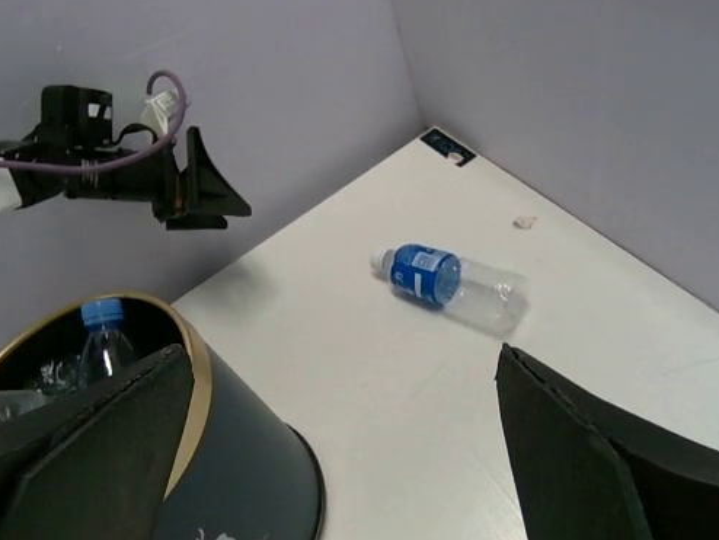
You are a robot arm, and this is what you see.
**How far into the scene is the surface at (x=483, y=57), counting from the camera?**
about 72.8 cm

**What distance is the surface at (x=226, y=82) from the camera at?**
about 77.4 cm

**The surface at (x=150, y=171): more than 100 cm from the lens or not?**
no

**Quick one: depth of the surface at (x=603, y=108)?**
about 59.6 cm

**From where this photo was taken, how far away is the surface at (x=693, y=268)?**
about 61.0 cm

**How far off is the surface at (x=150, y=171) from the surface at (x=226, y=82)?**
about 18.3 cm

